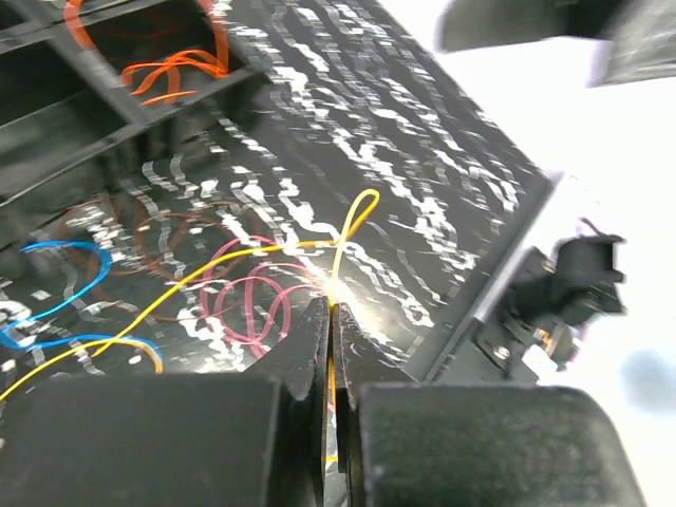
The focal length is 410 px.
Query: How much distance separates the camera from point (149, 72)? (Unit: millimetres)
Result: 458 mm
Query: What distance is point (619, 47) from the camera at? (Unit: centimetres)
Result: 10.9 cm
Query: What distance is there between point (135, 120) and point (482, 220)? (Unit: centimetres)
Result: 45.4 cm
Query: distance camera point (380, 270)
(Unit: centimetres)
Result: 49.1 cm
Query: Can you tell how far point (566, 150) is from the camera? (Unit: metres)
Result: 0.698 m
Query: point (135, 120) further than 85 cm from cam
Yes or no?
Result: no
